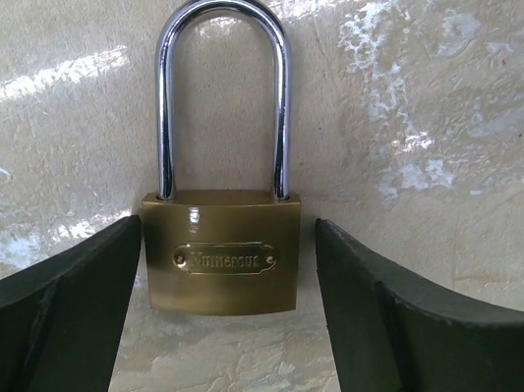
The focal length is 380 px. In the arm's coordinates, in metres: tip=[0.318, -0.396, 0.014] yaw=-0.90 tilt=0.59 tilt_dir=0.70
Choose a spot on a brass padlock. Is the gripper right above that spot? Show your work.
Brass padlock: at (223, 247)
Where the gripper would land: (226, 225)
Error right in the picture ≈ 0.000 m
Error up in the picture ≈ -0.002 m
Picture right, in the arm's axes = (cos(yaw), sin(yaw)) = (cos(-0.90), sin(-0.90)) = (0.622, -0.783)
Picture up, in the arm's axes = (-sin(yaw), cos(yaw)) = (0.783, 0.622)
Move = error right × picture right + error up × picture up = 0.000 × (0.622, -0.783) + (-0.002) × (0.783, 0.622) = (-0.002, -0.001) m
New position = tip + move = (0.318, -0.396) + (-0.002, -0.001) = (0.316, -0.397) m
Length of the move = √((-0.002)² + (-0.001)²) = 0.002 m
Lined up (within 0.02 m)? 0.002 < 0.02, so yes
